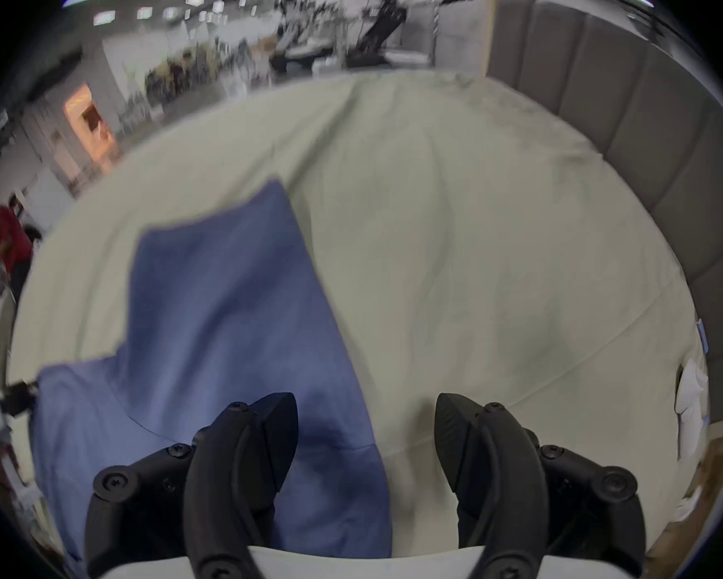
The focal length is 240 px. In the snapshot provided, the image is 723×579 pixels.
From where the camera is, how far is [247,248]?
0.466 feet

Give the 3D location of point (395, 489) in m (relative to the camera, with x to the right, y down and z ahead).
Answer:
(0.017, 0.099, 0.088)

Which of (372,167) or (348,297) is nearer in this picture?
(348,297)

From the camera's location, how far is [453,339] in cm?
12.4

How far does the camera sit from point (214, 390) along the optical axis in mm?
112

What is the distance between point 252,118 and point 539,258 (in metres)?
0.451

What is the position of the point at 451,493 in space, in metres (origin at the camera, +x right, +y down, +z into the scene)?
(0.047, 0.105, 0.085)

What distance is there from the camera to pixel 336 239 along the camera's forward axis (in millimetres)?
159

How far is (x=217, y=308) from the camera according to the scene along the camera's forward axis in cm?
12.7

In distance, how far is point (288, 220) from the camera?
156 millimetres

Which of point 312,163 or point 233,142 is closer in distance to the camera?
point 312,163

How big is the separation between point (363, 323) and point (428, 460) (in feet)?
0.269

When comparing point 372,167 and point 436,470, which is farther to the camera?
point 372,167

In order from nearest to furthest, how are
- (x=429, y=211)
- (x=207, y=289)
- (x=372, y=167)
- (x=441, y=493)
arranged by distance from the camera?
(x=441, y=493) → (x=207, y=289) → (x=429, y=211) → (x=372, y=167)

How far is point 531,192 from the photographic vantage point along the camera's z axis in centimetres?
18.4

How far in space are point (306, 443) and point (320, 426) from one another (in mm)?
12

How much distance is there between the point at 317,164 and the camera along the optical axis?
0.206m

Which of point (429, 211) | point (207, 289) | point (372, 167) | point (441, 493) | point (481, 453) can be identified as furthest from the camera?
point (372, 167)

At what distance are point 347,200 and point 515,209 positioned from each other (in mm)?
147

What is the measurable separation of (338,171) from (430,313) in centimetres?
15.0

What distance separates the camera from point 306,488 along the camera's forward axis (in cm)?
8.9

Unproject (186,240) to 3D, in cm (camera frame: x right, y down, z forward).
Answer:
(-13.7, -4.0, 15.0)

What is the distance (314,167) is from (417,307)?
0.538 feet
